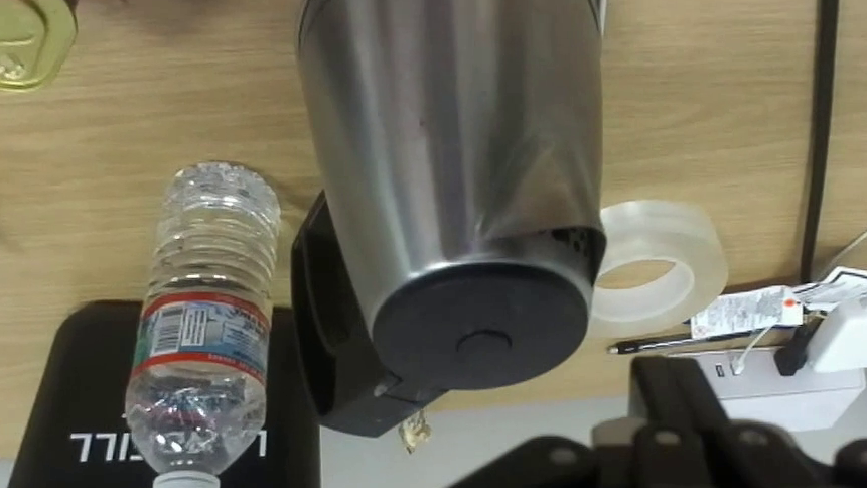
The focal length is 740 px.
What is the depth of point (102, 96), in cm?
38.8
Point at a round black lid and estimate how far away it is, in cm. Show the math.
Position in the image: (482, 325)
Endpoints: (373, 333), (588, 319)
Size in pixels = sqrt((588 - 373)^2 + (333 - 319)^2) = 215 px
True size: about 7.8 cm
Depth = focal length * true size / size in pixels = 740 * 7.8 / 215 = 26.8 cm
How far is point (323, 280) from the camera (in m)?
0.376
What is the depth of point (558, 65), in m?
0.301
